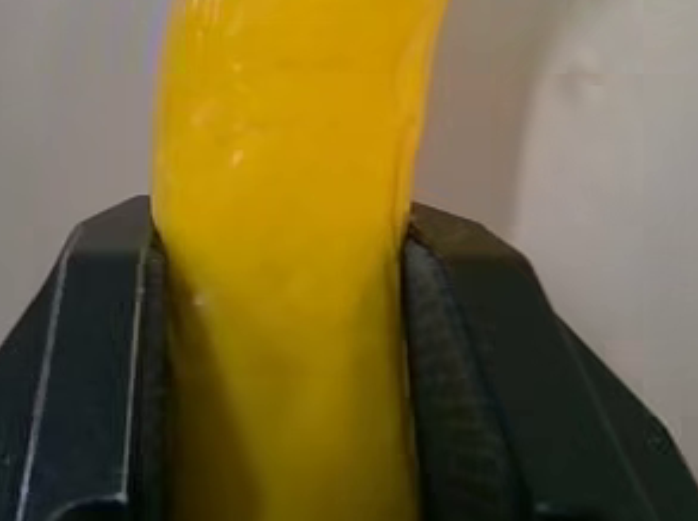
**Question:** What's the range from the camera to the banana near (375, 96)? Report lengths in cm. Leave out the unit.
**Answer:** 8.2

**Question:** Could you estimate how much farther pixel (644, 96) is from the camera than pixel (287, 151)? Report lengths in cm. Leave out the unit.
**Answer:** 6.0

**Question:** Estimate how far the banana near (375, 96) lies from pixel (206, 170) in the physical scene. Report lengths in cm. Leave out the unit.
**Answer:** 1.6

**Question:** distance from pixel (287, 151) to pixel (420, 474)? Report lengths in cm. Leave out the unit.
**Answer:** 2.7

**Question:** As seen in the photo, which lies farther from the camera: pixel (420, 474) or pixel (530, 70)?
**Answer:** pixel (530, 70)

